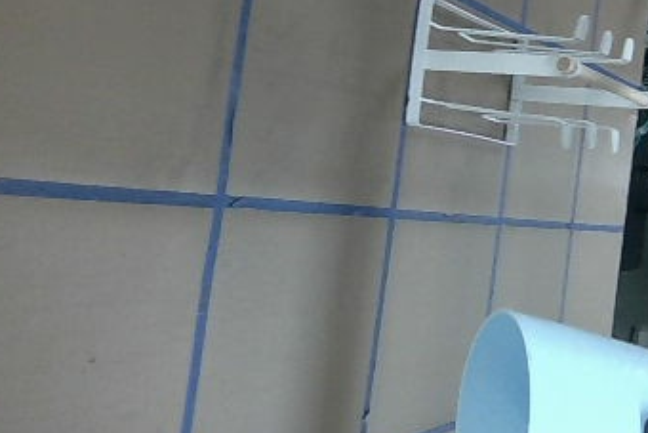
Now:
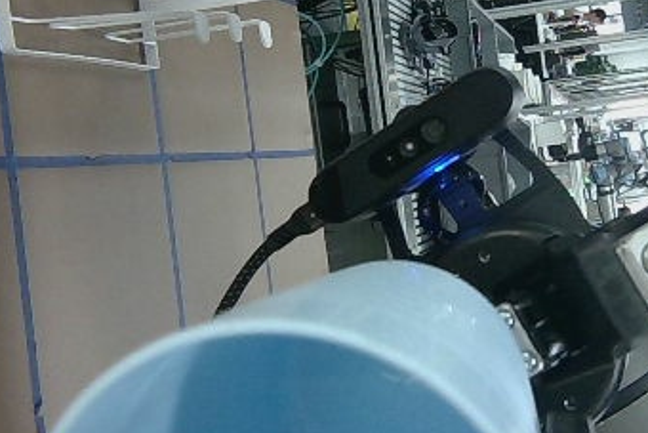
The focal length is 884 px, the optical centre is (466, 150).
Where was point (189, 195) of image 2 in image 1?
[513, 256]
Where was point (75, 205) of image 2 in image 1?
[428, 253]
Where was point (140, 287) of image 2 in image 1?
[458, 330]
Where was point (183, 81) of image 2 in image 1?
[531, 155]
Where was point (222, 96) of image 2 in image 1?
[558, 171]
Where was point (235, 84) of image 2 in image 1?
[571, 162]
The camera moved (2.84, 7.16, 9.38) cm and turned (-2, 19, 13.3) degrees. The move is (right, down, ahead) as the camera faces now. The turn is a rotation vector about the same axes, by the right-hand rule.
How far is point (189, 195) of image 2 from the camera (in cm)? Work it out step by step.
In image 1: (513, 256)
Lens distortion: small
Corrected for the turn = (513, 256) rotated by (2, -19, -13.3) degrees = (237, 249)
Disparity in y = 249 - 195 = 54 px
Pixels from centre = 249 - 150 = 99 px
Depth = (focal length * move down - pixels from centre * move ahead) / disparity = (884 * 7.16 - 99 * 9.38) / 54 = (6329.44 - 928.62) / 54 = 5400.82 / 54 = 100.0 cm
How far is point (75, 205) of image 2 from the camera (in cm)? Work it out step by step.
In image 1: (428, 253)
Lens distortion: small
Corrected for the turn = (428, 253) rotated by (2, -19, -13.3) degrees = (146, 270)
Disparity in x = 146 - 75 = 71 px
Pixels from centre = 146 - 466 = -320 px
Depth = (focal length * move right - pixels from centre * move ahead) / disparity = (884 * 2.84 - (-320) * 9.38) / 71 = (2510.56 - (-3001.6)) / 71 = 5512.16 / 71 = 77.6 cm
